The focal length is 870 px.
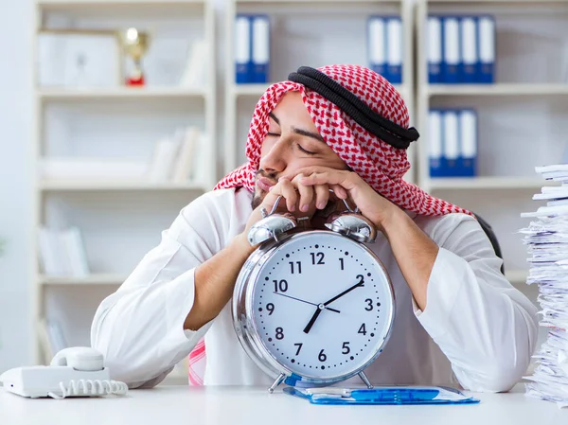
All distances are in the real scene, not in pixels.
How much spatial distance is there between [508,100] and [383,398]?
3.28 m

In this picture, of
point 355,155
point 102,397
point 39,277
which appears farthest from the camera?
point 39,277

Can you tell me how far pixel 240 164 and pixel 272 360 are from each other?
112 inches

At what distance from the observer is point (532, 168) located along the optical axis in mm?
4254

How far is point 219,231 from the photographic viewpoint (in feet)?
5.75

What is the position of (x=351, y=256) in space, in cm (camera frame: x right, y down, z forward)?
(11, 7, 141)

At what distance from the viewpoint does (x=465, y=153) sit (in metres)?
3.93

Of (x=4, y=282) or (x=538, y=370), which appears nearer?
(x=538, y=370)

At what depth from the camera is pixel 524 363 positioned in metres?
1.49

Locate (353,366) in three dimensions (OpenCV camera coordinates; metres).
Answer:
(0.11, 0.25, 1.40)

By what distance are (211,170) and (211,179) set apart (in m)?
0.04

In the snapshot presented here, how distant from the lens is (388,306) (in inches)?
55.6

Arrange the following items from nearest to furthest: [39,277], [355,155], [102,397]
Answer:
[102,397]
[355,155]
[39,277]

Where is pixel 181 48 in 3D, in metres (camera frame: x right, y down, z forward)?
(-0.50, -0.80, 4.27)

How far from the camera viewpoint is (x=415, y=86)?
13.6ft

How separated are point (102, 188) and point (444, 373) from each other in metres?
2.52

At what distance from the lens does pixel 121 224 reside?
13.9 feet

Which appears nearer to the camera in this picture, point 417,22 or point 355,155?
point 355,155

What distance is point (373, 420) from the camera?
3.53 ft

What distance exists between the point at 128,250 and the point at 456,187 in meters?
1.59

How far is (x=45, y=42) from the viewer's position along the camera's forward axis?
4055mm

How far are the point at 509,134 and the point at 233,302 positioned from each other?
313 centimetres

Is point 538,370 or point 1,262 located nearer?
point 538,370
